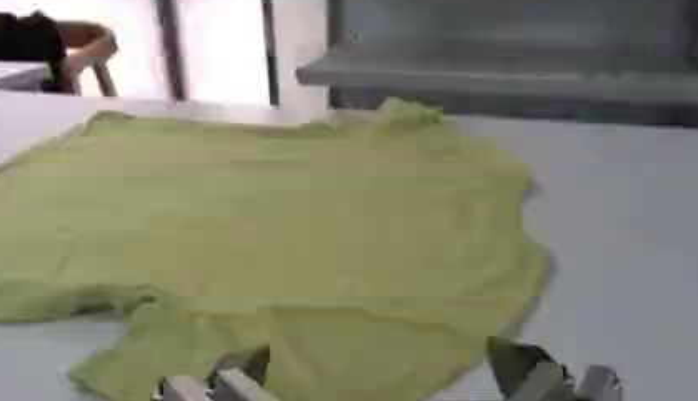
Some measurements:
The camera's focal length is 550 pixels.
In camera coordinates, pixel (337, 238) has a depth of 0.407 metres.
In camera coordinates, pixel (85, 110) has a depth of 0.797 metres.
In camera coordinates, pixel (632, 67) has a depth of 1.184 metres.
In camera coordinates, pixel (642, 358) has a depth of 0.275 metres.
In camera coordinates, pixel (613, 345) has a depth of 0.286 metres.
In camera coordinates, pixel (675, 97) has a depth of 1.098 metres.
